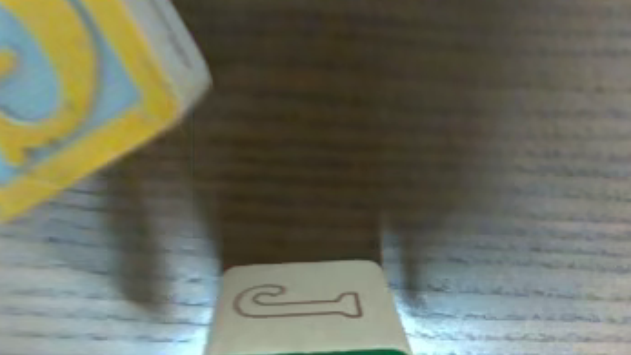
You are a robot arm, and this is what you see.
Q1. How far is pixel (106, 55) from where the picture was taken?
A1. about 6.7 centimetres

Q2. Estimate depth: pixel (282, 33).
A2. about 9.7 centimetres

Q3. Depth comparison between pixel (110, 212) and pixel (55, 152): which is farther?
A3. pixel (110, 212)

Q4. Where along the depth axis is pixel (533, 101), counting from the camera?
A4. about 10.2 centimetres

Q5. Camera distance of pixel (560, 42)?
A5. about 9.9 centimetres

Q6. How far from pixel (55, 152) is pixel (282, 33)?
A6. about 4.2 centimetres

Q7. Find the distance between pixel (560, 42) and pixel (110, 212).
A7. about 8.2 centimetres

Q8. Camera distance of pixel (415, 317)?
A8. about 11.2 centimetres

